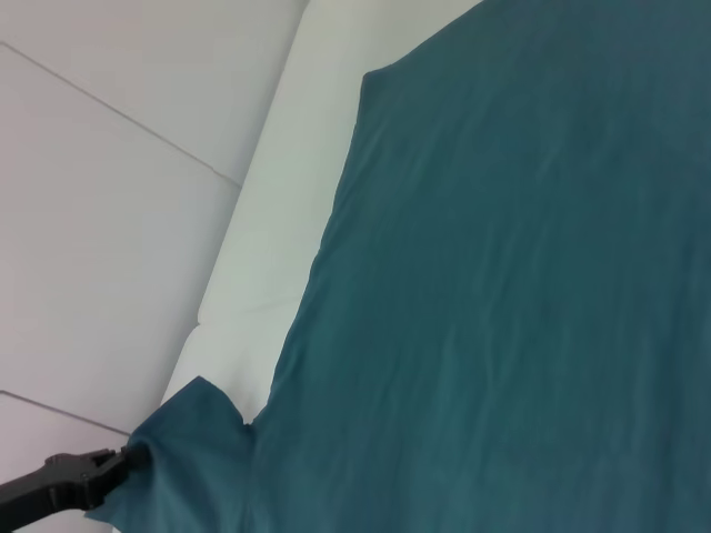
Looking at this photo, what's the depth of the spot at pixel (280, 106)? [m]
The camera is 1.03 m from the spot at pixel (280, 106).

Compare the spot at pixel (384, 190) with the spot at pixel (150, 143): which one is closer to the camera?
Looks like the spot at pixel (384, 190).

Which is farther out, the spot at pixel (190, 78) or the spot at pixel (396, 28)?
The spot at pixel (190, 78) lies farther out.

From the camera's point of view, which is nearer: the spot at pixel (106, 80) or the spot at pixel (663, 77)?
That's the spot at pixel (663, 77).

